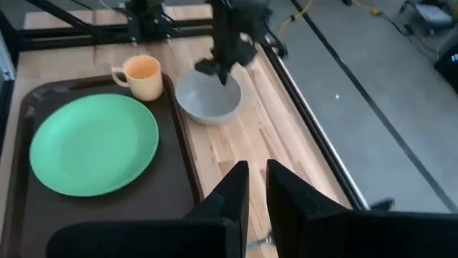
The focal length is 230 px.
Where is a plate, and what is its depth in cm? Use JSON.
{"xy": [96, 140], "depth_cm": 54.1}
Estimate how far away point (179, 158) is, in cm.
55.4
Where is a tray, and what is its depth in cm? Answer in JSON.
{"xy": [161, 196], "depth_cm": 50.2}
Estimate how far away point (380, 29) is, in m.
2.700
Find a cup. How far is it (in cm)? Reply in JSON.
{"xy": [140, 69], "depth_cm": 60.2}
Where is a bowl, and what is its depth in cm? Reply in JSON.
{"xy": [209, 99], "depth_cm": 64.8}
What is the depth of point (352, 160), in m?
1.672
